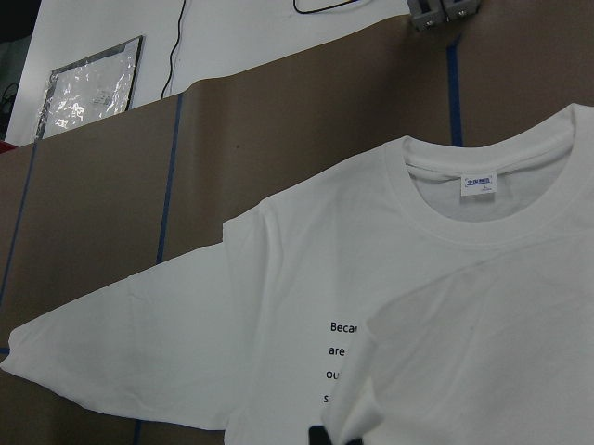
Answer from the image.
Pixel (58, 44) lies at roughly 1.137 m from the camera.
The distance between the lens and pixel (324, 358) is 0.429 m.
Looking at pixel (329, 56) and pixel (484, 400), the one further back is pixel (329, 56).
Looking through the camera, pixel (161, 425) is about 0.513 m away.
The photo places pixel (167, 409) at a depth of 0.513 m.
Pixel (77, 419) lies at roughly 0.589 m from the camera.
